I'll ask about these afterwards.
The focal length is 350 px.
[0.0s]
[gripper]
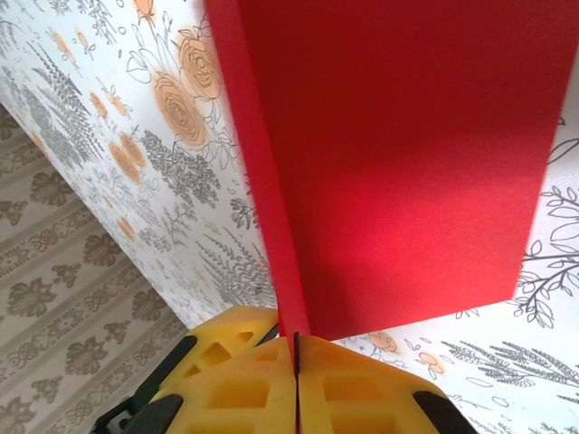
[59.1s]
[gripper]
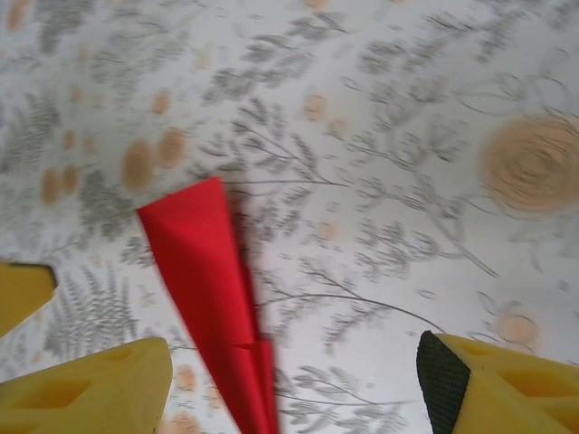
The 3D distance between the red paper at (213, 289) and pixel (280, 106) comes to 4.6 in.
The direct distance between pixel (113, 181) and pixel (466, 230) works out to 10.6 in.
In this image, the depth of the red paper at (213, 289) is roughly 8.4 in.
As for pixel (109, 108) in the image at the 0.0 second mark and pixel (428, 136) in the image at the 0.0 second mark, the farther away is pixel (109, 108) in the image at the 0.0 second mark.
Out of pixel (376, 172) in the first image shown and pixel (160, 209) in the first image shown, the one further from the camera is pixel (160, 209) in the first image shown.
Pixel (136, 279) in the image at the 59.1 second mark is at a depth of 10.7 in.
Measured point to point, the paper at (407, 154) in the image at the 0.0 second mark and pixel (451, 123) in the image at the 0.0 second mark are 0.5 in apart.
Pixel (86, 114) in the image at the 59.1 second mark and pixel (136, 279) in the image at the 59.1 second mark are 6.5 in apart.
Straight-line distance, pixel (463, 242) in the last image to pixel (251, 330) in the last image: 4.9 in.
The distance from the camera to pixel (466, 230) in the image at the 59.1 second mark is 5.9 in.
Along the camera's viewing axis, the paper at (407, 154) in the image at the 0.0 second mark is 3.8 in out.
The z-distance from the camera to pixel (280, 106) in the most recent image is 8.1 in.
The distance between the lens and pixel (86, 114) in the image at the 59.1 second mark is 12.7 in.
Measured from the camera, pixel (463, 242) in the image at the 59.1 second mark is 5.9 in away.
